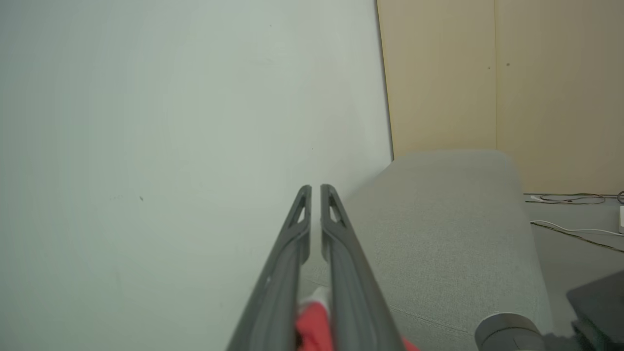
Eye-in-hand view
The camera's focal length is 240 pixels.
line length the beige panel seen at (487, 73) to the seat seen at (438, 234) (centimetres) = 97.0
the seat seen at (438, 234) camera depth (centimetres) = 55.5
the surface at (388, 115) vs the surface at (155, 80) farther = surface at (388, 115)
the surface at (447, 251) camera distance (centimetres) = 50.6
the beige panel seen at (487, 73) depth (from camera) (centimetres) = 110.3
the surface at (529, 242) vs the surface at (558, 83) farther = surface at (558, 83)
